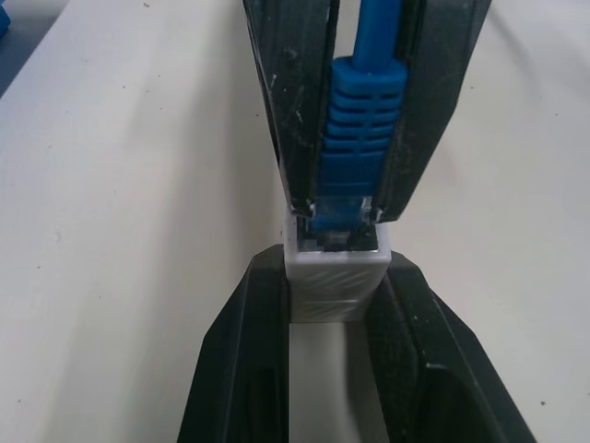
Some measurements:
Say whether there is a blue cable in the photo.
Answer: Yes, there is.
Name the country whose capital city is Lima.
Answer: Peru
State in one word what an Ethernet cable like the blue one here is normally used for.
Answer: Networking
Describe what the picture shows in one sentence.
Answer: Black gripper fingers hold a blue cable's connector at a small white block, which sits between another pair of black jaws above a pale, speckled surface.
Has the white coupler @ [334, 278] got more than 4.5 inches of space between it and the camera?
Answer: no
